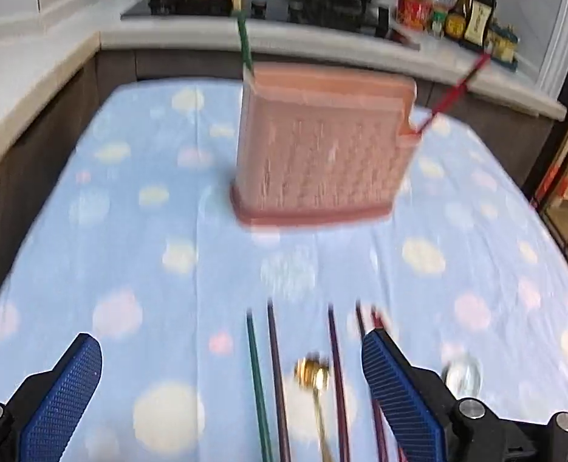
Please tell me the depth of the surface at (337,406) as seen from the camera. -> Approximately 25.9 centimetres.
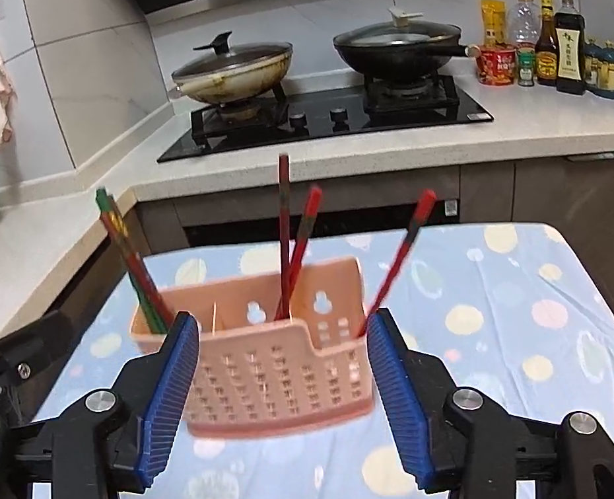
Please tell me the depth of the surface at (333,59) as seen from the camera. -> Approximately 118.5 centimetres.
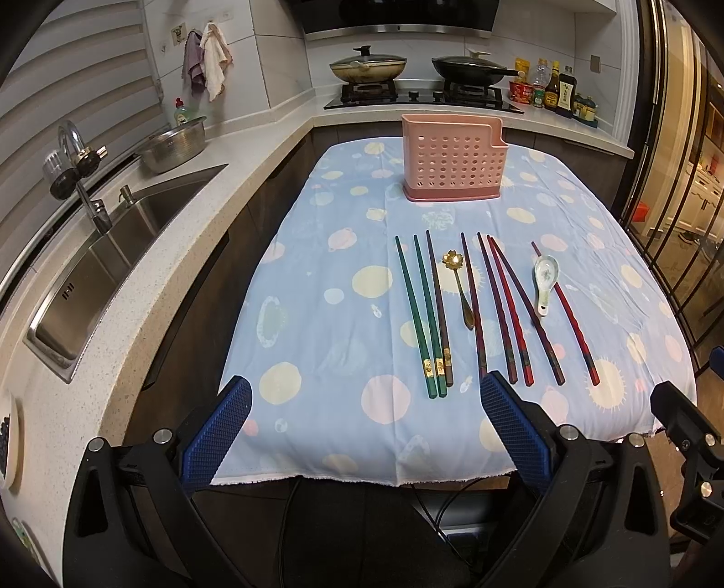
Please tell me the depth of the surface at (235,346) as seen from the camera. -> Approximately 30.6 centimetres.
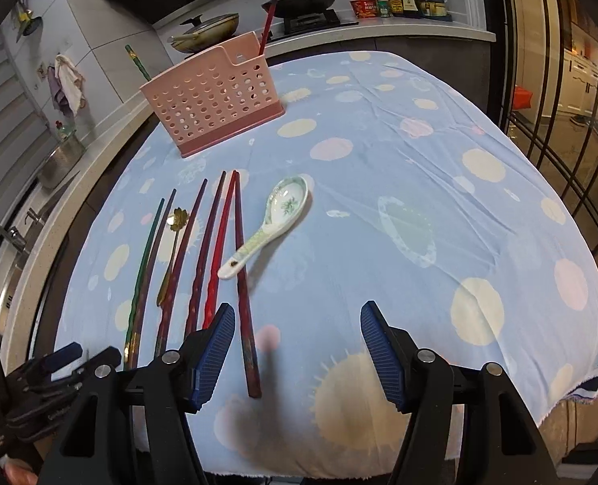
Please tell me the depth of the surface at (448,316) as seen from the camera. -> Approximately 13.5 centimetres.
